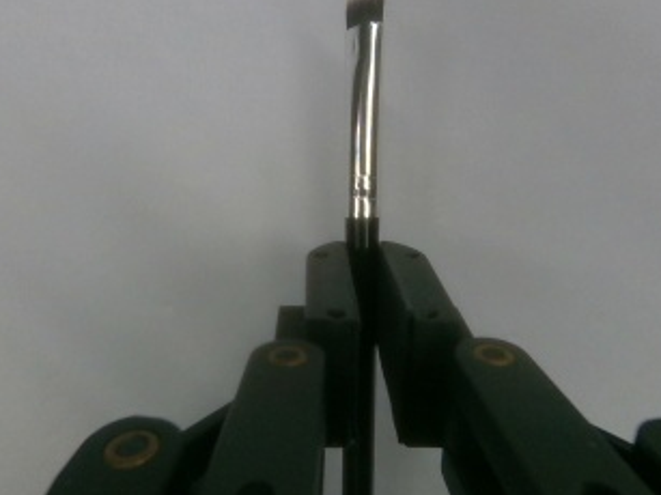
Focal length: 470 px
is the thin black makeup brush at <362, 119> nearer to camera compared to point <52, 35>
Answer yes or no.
yes
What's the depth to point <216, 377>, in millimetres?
134 millimetres
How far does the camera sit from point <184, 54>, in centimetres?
13.1 centimetres
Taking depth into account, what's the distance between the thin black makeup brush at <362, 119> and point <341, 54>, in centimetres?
4.7 centimetres
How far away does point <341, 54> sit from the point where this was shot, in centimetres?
13.2 centimetres
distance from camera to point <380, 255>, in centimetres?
9.5 centimetres
